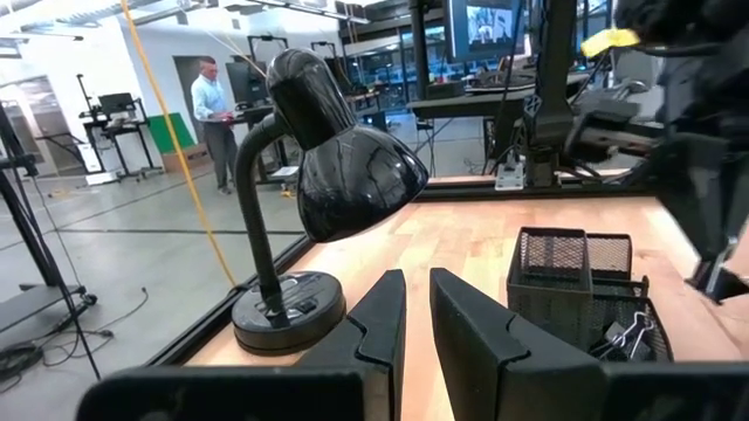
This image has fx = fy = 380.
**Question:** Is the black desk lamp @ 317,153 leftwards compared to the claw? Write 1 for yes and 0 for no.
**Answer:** 1

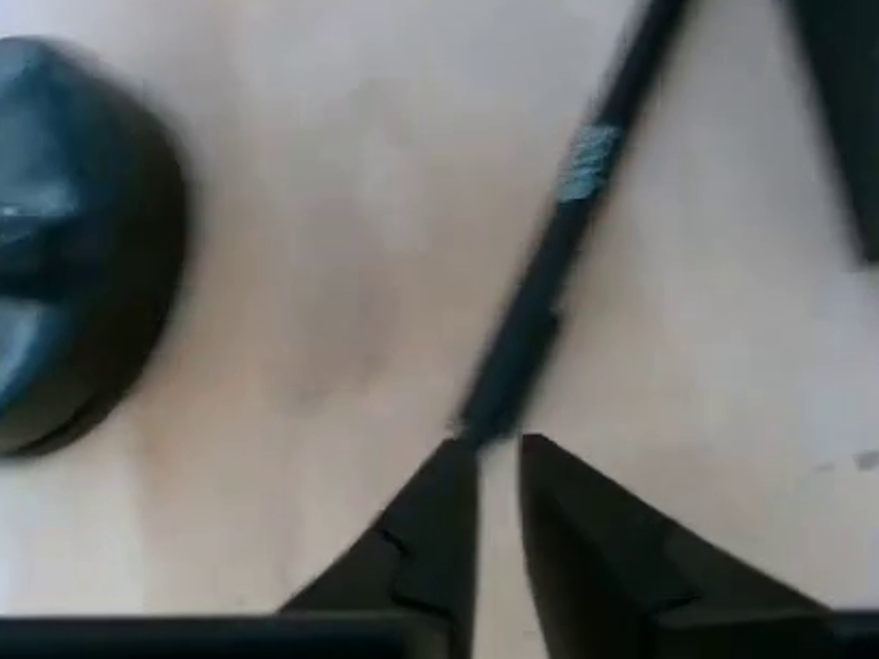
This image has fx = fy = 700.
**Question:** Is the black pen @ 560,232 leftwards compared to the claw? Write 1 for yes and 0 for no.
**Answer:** 0

